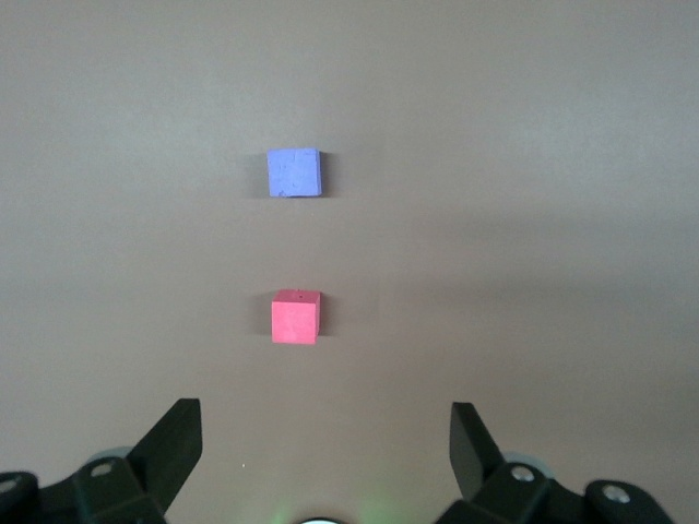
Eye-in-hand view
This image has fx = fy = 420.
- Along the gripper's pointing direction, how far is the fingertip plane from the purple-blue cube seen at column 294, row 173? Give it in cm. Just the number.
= 38.4
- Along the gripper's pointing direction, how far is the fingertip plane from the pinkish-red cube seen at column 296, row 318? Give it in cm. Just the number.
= 40.8
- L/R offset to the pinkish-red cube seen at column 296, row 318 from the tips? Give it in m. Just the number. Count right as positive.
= -0.067
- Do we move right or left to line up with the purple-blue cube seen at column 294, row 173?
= left
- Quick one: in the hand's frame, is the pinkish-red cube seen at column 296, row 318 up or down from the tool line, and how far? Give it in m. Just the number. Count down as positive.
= 0.044
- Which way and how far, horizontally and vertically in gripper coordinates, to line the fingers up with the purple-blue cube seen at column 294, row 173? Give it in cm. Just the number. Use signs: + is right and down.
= (-6.4, -14.7)
